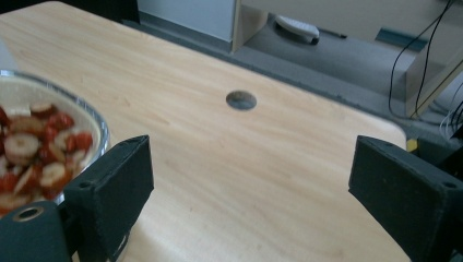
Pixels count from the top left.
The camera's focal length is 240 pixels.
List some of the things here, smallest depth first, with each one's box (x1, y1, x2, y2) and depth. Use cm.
1. red cherry tomato: [75, 132, 93, 152], 16.0 cm
2. red cherry tomato: [47, 111, 74, 131], 16.8 cm
3. white power strip: [275, 15, 320, 45], 181.2 cm

